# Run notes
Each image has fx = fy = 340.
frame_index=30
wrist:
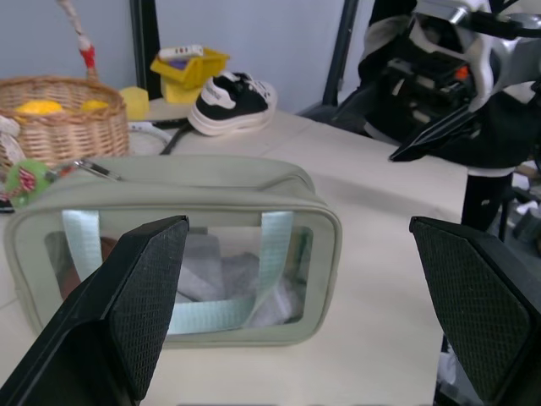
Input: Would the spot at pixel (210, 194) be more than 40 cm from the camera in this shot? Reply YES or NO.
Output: NO
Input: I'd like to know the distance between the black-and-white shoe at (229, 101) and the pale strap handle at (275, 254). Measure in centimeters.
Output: roughly 47.7 cm
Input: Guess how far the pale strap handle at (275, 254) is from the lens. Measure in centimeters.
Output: roughly 25.8 cm
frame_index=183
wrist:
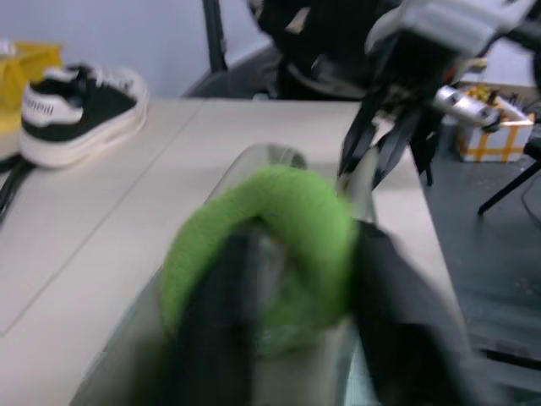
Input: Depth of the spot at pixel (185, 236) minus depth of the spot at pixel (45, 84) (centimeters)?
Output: roughly -35.8 cm
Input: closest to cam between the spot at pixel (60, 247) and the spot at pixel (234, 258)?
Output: the spot at pixel (234, 258)
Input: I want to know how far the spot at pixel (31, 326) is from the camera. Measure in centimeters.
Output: roughly 27.9 cm
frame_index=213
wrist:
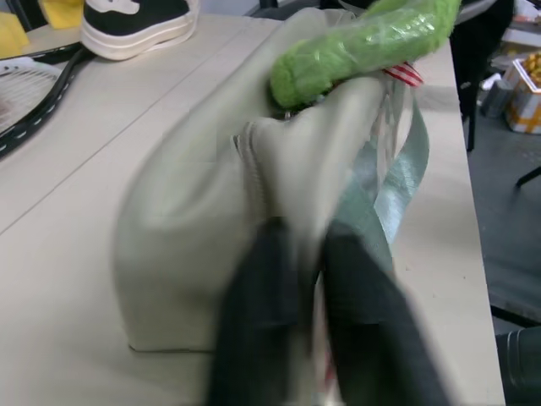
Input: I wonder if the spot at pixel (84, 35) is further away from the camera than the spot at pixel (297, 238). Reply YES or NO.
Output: YES
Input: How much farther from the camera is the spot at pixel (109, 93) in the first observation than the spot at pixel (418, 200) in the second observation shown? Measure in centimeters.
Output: 14.8 cm
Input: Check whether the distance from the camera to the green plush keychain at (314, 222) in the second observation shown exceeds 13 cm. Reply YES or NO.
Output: NO
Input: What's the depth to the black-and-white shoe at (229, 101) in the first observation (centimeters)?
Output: roughly 65.9 cm
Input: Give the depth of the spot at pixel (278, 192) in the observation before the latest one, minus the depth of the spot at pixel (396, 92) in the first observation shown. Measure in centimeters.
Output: -20.0 cm
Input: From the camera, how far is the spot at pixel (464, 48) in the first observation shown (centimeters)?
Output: roughly 24.1 cm
